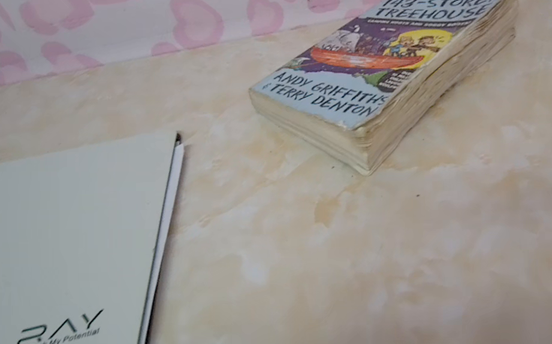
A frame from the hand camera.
Check the photo: how much farther is the colourful paperback book at x=383, y=75 than the spot at x=444, y=182? 1.7in
Check the photo: how much farther is the spot at x=308, y=104 than the spot at x=518, y=265? 3.7in
Check the photo: how much farther is the spot at x=41, y=133 than the spot at x=459, y=309? 9.0in
Check the photo: how much farther is the spot at x=185, y=55 than the spot at x=160, y=213? 6.3in
Judging from the image, how far is the spot at x=41, y=133 from the colourful paperback book at x=383, y=75? 12.3in
